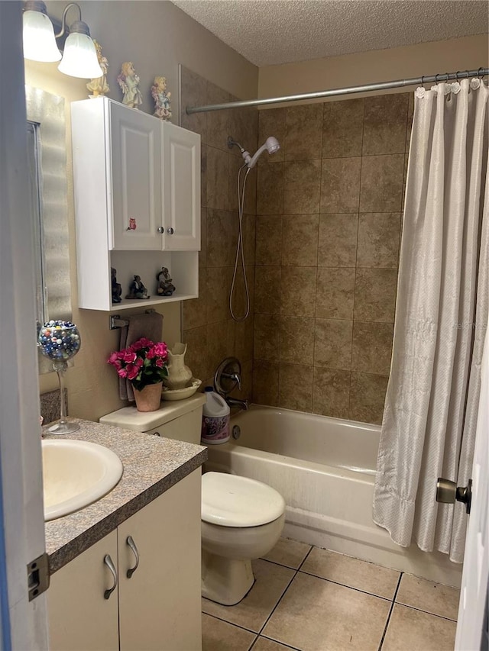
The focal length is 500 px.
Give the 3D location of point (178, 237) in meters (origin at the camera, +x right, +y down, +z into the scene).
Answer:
(-0.28, -0.38, 2.17)

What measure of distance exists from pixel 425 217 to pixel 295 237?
4.03ft

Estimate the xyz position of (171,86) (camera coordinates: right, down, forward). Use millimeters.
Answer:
(-342, -1122, 2361)

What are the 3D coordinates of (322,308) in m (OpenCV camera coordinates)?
(0.49, -0.11, 3.17)

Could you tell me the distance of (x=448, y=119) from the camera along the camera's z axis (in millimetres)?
2033

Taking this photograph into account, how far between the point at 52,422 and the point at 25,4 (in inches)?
52.4

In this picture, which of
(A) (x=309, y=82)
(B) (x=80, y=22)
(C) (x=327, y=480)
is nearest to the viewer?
(B) (x=80, y=22)

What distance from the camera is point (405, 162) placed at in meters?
2.83

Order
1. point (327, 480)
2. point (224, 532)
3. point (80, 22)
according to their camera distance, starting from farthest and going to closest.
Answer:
point (327, 480) > point (224, 532) > point (80, 22)

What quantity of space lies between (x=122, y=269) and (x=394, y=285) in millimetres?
1622

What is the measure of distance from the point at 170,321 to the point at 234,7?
1.50m

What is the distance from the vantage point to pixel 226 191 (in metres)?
2.87

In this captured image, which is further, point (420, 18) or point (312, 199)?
point (312, 199)

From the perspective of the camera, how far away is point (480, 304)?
77.6 inches

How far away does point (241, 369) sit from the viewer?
10.6ft

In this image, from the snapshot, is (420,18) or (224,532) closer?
(224,532)

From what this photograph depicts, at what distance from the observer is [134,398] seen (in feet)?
6.99

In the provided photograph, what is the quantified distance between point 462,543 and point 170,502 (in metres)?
1.37

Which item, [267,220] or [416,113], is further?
[267,220]

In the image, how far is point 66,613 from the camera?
3.67ft

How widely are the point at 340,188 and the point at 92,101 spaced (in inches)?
66.4

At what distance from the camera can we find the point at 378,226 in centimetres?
295

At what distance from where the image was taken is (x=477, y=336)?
200cm
